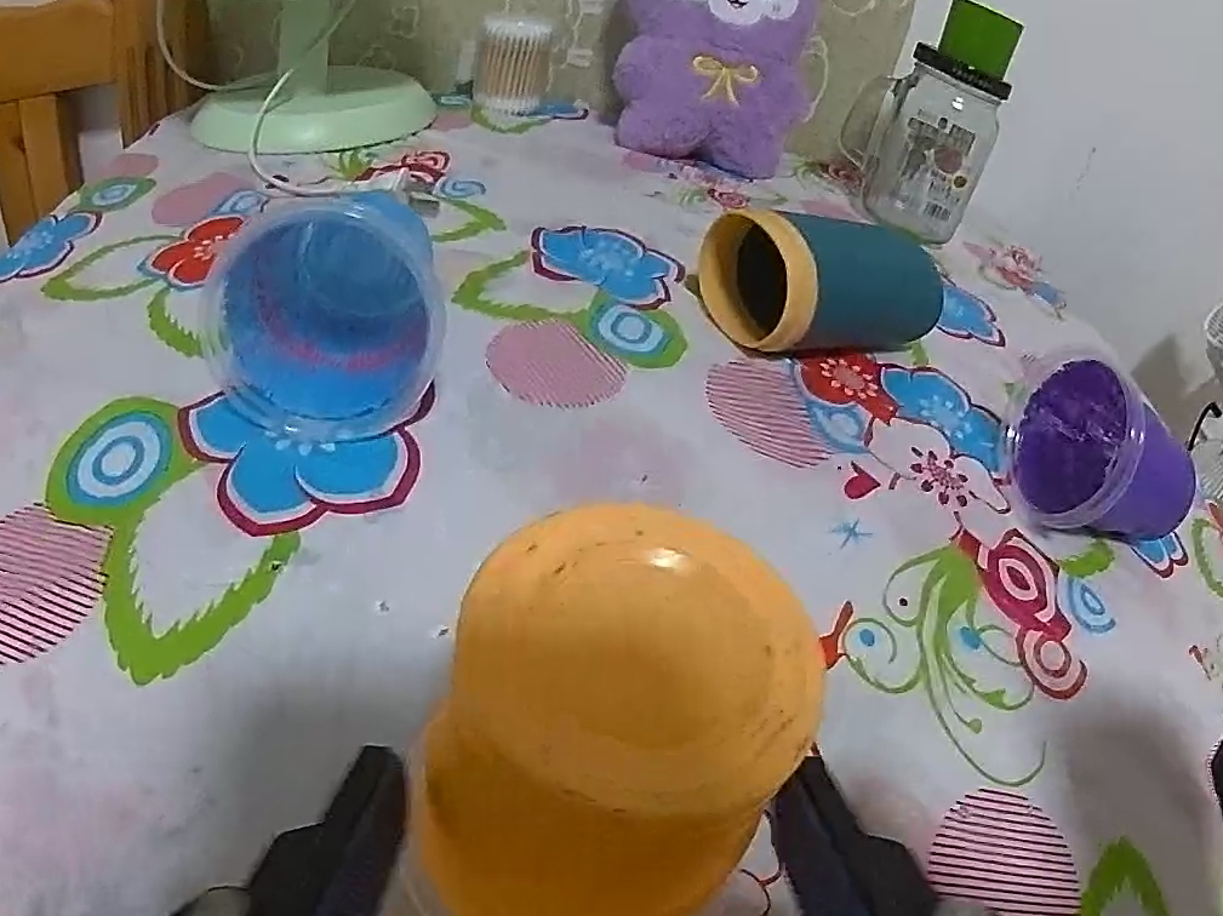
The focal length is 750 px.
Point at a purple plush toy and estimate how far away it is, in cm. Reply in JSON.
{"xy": [723, 39], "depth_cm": 39.4}
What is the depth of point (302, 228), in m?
0.200
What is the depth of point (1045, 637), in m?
0.227
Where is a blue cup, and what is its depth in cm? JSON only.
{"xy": [330, 309], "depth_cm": 25.5}
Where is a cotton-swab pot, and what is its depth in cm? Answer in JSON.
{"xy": [518, 64], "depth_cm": 44.6}
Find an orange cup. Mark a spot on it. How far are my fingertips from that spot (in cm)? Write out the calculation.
Where the fingertips would meet: pixel (581, 761), depth ≈ 13.1 cm
Orange cup: pixel (618, 742), depth ≈ 9.1 cm
Ahead = object depth - fingertip depth = 9.1 - 13.1 = -4.0 cm
Right of the fingertips ≈ 0.5 cm
Down from the fingertips ≈ -1.3 cm
Straight-line distance = sqrt(ahead^2 + right^2 + down^2) = sqrt((-4.0)^2 + 0.5^2 + (-1.3)^2) = 4.2 cm
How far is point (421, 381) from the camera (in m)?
0.220
